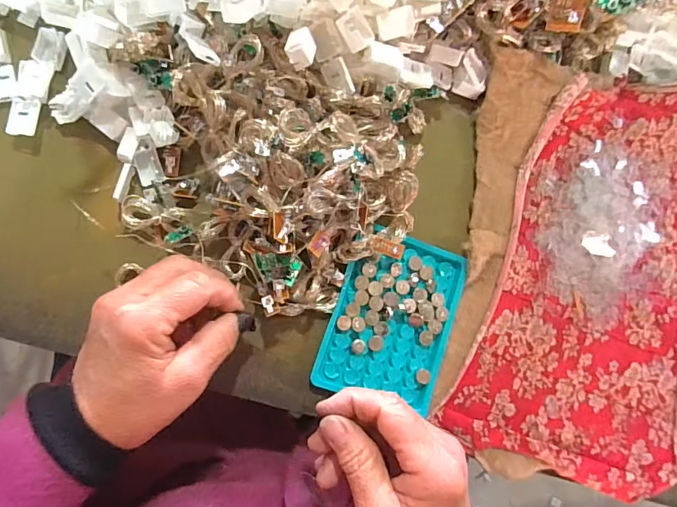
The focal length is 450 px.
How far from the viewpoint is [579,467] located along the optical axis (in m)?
0.377

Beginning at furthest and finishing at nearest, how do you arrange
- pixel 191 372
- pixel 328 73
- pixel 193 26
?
1. pixel 328 73
2. pixel 193 26
3. pixel 191 372

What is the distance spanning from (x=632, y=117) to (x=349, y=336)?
313mm

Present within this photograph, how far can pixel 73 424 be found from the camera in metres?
0.236

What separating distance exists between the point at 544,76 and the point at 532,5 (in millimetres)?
53

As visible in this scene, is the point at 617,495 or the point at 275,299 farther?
the point at 617,495

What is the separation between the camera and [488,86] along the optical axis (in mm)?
381

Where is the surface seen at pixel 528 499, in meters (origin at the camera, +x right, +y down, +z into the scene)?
(0.446, 0.590, 1.141)

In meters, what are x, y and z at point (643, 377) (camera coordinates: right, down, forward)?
(0.246, 0.102, 0.400)

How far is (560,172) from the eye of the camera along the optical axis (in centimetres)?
39.9

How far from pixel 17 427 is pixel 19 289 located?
106 millimetres

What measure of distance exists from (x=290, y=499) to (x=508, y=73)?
358 millimetres

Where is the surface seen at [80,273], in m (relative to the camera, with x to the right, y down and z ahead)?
(-0.186, 0.014, 0.306)

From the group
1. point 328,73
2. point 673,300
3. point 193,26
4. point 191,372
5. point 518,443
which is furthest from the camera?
point 673,300

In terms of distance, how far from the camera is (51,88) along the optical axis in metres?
0.309

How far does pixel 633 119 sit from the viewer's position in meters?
0.420

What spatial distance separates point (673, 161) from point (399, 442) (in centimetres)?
35.4

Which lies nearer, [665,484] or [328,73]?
[328,73]

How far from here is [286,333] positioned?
0.341 m

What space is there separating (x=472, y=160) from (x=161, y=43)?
0.261 meters

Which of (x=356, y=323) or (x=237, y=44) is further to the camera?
(x=356, y=323)

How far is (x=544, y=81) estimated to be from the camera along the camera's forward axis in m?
0.375

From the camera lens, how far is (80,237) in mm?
306
